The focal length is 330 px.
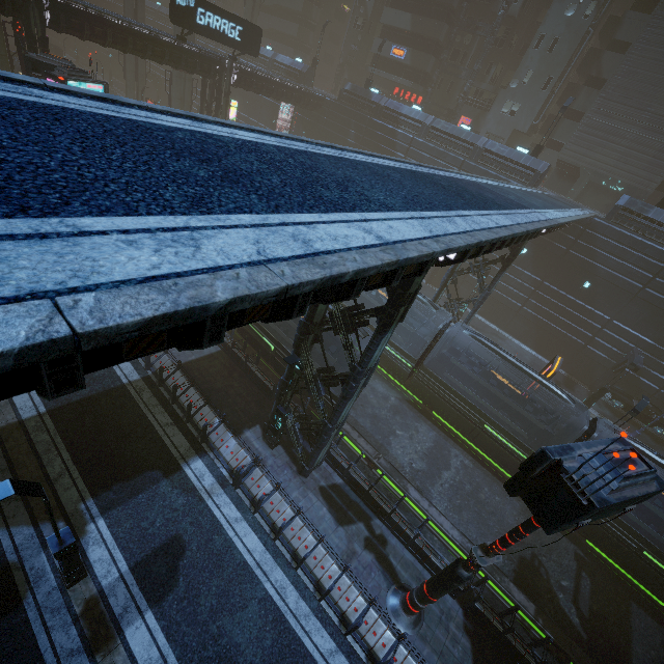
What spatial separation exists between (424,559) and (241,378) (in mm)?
11531

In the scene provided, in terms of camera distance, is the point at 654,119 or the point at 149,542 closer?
the point at 149,542

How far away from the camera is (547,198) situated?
2200 centimetres

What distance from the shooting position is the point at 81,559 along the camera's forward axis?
9.98 meters

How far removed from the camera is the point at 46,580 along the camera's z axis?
9430 mm

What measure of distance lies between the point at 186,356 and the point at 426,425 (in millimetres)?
14782

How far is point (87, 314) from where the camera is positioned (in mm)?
1522

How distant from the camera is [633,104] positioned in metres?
31.0

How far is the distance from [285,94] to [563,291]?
3374cm

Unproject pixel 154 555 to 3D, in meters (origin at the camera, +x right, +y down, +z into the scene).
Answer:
(-5.70, 7.17, 10.64)

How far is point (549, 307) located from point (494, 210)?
2608 cm

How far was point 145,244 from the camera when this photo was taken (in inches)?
85.3

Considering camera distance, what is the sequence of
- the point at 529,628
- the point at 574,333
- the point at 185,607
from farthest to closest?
1. the point at 574,333
2. the point at 529,628
3. the point at 185,607

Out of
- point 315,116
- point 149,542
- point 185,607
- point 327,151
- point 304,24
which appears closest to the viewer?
point 327,151

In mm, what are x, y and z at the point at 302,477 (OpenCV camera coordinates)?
(-1275, 6288, 14320)

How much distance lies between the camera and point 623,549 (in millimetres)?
15844

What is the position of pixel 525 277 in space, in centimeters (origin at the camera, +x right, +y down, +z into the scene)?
(1789, -503, 3069)

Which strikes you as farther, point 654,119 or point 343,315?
point 654,119

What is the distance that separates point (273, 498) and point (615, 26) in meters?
50.9

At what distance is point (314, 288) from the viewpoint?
8.55 feet

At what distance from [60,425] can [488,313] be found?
3421 centimetres

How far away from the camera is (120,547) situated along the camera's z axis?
10.5 meters

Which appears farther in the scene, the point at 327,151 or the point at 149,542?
the point at 149,542
